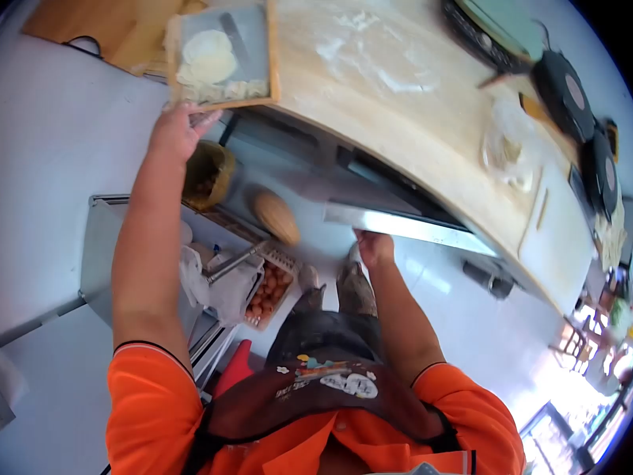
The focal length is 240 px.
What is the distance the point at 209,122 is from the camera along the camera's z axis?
0.336m

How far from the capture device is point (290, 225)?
1.150 meters

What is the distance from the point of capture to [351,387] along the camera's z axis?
0.773 feet

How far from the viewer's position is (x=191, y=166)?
940 millimetres

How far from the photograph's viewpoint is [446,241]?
0.522 meters

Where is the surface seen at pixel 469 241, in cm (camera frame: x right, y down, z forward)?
(38.2, 0.6, 51.7)

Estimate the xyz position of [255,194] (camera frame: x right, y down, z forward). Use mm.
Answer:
(-307, -220, 1205)

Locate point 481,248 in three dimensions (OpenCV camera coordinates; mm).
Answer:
(424, 23, 517)

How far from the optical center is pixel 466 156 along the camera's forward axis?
0.391 m

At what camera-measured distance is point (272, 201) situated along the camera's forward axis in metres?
1.174

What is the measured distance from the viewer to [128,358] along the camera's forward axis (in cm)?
16.2

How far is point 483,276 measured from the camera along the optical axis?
102.7 cm
